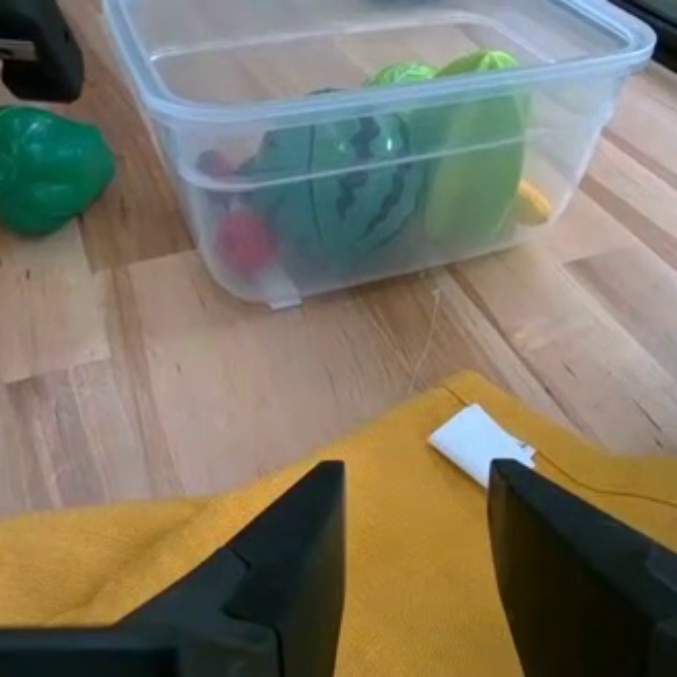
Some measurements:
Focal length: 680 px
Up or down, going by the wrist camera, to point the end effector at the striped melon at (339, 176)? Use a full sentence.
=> For the jaws to point directly at the striped melon at (339, 176), the camera frame direction is up.
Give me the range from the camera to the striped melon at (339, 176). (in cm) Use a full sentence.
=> The distance from the camera to the striped melon at (339, 176) comes out to 21.5 cm.
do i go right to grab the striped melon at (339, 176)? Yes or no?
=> no
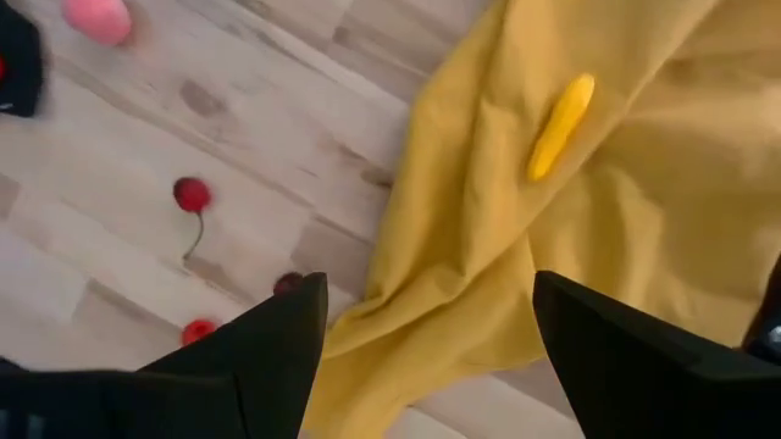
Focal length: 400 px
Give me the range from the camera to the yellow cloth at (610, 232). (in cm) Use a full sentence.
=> The distance from the camera to the yellow cloth at (610, 232) comes out to 25.5 cm.
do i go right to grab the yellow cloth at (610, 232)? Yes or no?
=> yes
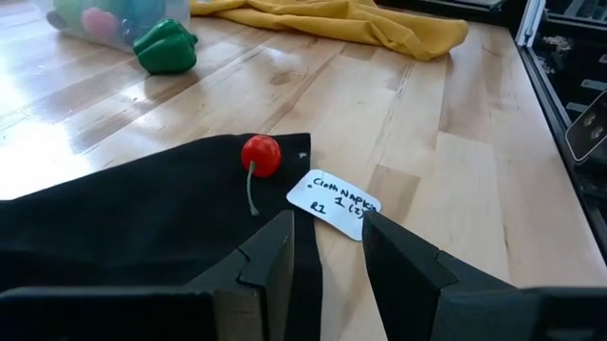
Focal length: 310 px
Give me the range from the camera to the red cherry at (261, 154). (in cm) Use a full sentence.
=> The distance from the camera to the red cherry at (261, 154) comes out to 18.3 cm.
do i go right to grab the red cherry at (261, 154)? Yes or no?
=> no
